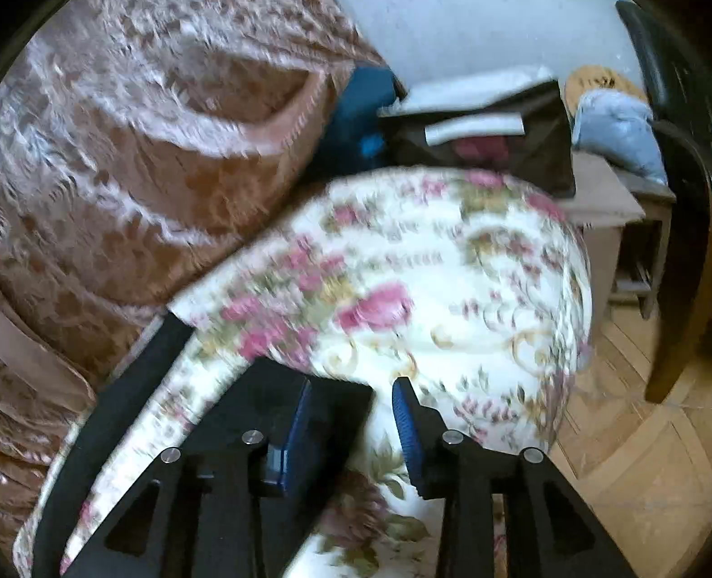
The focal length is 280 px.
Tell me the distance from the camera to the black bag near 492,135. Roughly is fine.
around 41 cm
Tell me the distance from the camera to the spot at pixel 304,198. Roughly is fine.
around 52 cm
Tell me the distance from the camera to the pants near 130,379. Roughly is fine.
around 30 cm
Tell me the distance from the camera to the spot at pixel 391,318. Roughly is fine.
around 22 cm
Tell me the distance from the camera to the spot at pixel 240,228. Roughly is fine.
around 48 cm
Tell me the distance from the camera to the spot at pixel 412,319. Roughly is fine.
around 21 cm
